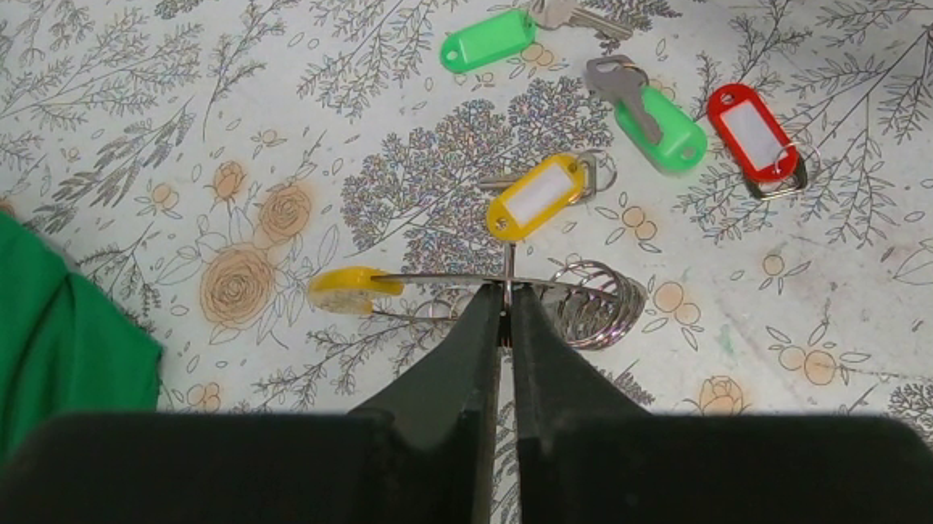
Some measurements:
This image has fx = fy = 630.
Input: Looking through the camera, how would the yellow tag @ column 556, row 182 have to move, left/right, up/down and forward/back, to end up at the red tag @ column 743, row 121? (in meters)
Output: Right by 0.078 metres; up by 0.025 metres; back by 0.006 metres.
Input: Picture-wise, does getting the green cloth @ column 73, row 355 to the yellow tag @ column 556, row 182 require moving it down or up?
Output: Up.
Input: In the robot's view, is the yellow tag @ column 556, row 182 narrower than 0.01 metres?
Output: No.
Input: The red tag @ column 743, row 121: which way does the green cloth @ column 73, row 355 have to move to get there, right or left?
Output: Right.
